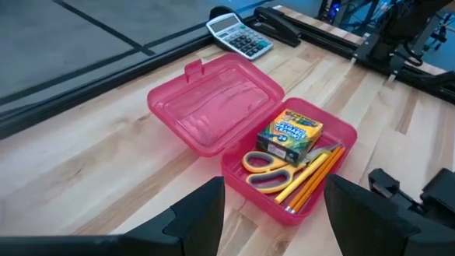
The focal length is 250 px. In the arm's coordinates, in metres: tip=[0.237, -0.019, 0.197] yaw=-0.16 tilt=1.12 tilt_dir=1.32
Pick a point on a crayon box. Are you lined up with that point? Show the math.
Crayon box: pixel (289, 132)
Where the gripper would land if lowered straight down: below the image
Offset right in the image ≈ 0.084 m
Offset up in the image ≈ 0.223 m
Image right, in the arm's axes = (cos(yaw), sin(yaw)) = (cos(-0.16), sin(-0.16)) = (0.987, -0.159)
Image up, in the arm's axes = (-sin(yaw), cos(yaw)) = (0.159, 0.987)
Move = offset right × image right + offset up × image up = 0.084 × (0.987, -0.159) + 0.223 × (0.159, 0.987) = (0.118, 0.207) m
Goal = tip + move = (0.237, -0.019) + (0.118, 0.207) = (0.355, 0.188) m
Distance to move = √(0.118² + 0.207²) = 0.238 m
Lined up (within 0.02 m)? 0.238 ≥ 0.02, so no
